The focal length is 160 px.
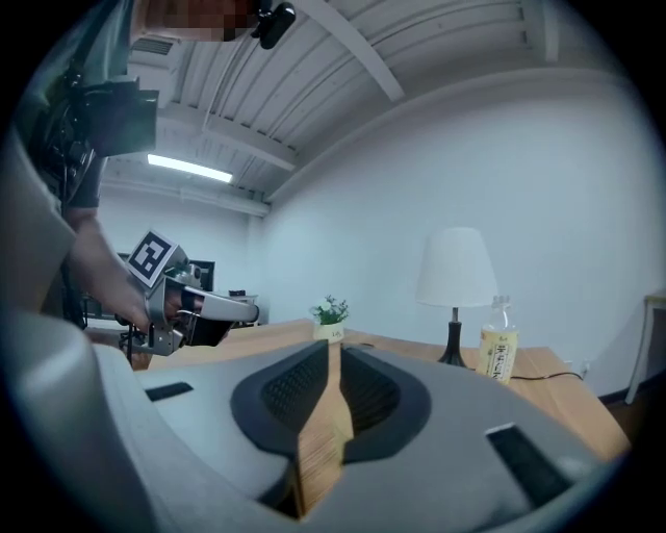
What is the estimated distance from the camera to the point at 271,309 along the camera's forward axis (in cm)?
240.1

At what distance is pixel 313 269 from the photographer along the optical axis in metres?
1.711

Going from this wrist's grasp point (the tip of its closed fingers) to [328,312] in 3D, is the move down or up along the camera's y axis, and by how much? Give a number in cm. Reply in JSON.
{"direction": "down", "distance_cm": 12.3}

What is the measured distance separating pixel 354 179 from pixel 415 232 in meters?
0.785

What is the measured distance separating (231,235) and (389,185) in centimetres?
301.4

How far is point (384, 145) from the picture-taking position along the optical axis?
44.56 inches

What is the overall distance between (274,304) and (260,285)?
1.986 feet

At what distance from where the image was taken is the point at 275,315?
229.1cm

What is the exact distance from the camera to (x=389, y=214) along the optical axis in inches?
44.38

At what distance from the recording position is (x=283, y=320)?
6.960 feet

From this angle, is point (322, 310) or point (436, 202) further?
point (436, 202)

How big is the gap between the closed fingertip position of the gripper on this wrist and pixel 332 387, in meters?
0.291

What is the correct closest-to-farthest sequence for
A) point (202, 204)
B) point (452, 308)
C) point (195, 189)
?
point (452, 308)
point (195, 189)
point (202, 204)

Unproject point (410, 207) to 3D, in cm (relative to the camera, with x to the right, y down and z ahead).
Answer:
(55.0, -39.7, 101.3)

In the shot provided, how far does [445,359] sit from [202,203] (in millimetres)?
3772

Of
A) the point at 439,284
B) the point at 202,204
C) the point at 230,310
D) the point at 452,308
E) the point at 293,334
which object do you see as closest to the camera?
the point at 230,310

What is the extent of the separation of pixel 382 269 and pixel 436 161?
34.18 inches

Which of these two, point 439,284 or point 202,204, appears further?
point 202,204

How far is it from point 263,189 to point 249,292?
207.9cm

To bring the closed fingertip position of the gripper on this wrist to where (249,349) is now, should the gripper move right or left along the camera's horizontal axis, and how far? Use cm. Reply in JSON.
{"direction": "left", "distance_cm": 27.9}

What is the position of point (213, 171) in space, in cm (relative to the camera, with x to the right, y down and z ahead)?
(-141.8, -110.7, 145.6)

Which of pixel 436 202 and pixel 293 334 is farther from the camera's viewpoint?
pixel 436 202

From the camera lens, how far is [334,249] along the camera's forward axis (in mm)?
1514

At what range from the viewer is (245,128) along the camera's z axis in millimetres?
1386

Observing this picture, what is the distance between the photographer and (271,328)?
704mm

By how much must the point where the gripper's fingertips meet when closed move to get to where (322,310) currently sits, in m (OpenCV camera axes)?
(-0.031, 0.114, 0.440)

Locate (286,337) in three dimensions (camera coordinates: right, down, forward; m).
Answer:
(-0.190, 0.307, 0.605)
